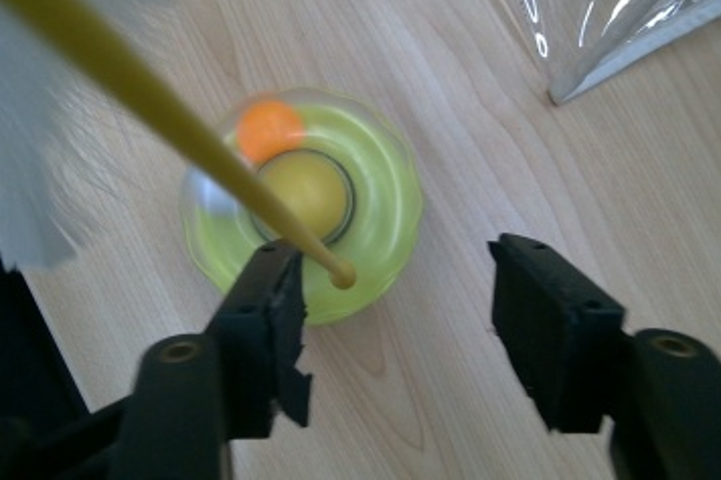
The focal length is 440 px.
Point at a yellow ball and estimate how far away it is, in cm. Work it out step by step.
Location: (302, 177)
Opposite edges: (280, 154), (346, 220)
Size in the image = √((346 − 280)² + (220 − 154)²) = 93 px
True size ≈ 3.3 cm
Distance from the camera = focal length × true size ÷ size in the image = 440 × 3.3 ÷ 93 = 15.6 cm
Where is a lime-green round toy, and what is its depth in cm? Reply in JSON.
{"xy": [347, 134], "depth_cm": 15.7}
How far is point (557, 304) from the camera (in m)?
0.074
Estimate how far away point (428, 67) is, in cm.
22.3
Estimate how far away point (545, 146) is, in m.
0.228
